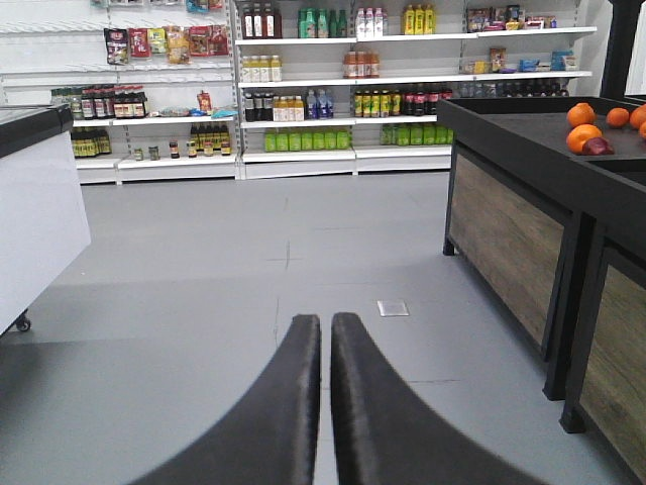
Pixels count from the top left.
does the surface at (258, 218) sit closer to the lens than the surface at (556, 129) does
no

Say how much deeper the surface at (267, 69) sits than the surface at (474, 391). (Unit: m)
about 2.21 meters

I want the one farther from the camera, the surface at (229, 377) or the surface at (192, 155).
the surface at (192, 155)

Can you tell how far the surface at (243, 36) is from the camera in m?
about 3.72 meters

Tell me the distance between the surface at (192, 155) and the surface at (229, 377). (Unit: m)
about 2.64 meters

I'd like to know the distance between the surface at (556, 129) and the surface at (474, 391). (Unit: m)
about 0.90 meters

